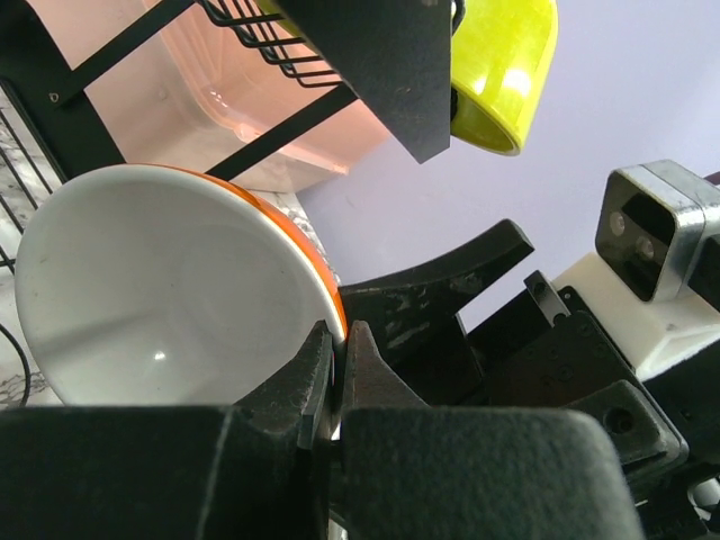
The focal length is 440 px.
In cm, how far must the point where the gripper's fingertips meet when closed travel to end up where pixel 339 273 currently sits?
66.6

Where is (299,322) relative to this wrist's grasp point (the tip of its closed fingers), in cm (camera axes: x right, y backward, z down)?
(-1.6, -0.8, -0.2)

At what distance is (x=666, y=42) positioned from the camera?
644 millimetres

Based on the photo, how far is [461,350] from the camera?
7.84 inches

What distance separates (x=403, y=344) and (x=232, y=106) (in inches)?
9.83

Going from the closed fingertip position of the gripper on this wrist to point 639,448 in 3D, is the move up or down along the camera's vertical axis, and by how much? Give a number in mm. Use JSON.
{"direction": "down", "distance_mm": 29}

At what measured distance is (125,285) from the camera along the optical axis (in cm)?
15.7

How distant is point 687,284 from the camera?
0.496 feet

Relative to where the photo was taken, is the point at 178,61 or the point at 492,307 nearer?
the point at 178,61

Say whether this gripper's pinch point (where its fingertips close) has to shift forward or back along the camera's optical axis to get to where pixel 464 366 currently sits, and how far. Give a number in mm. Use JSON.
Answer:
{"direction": "forward", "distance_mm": 45}

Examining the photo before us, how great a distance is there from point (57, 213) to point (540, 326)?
186mm

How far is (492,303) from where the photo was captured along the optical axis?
2.495 feet

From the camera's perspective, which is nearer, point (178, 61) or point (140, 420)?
point (140, 420)

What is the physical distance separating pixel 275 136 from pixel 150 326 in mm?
107

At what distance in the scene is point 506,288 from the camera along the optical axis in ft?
2.46

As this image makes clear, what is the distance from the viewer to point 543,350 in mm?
170

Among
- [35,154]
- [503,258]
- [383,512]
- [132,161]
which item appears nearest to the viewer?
[383,512]

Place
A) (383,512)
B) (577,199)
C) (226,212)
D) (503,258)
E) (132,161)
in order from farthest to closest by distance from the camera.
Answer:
(577,199), (132,161), (503,258), (226,212), (383,512)

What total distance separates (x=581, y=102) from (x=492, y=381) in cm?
66.1

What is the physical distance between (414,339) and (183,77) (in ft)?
0.86

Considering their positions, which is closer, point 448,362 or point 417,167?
point 448,362

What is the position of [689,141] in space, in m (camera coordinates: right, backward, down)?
(0.488, -0.654, -0.202)

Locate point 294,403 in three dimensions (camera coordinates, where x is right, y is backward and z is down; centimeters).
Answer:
(-1.3, -8.1, 2.3)

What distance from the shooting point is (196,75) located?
1.060 ft

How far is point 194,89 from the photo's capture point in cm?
32.3

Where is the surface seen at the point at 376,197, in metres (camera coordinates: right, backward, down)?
(0.022, -0.785, -0.139)

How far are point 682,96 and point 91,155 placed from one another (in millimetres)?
769
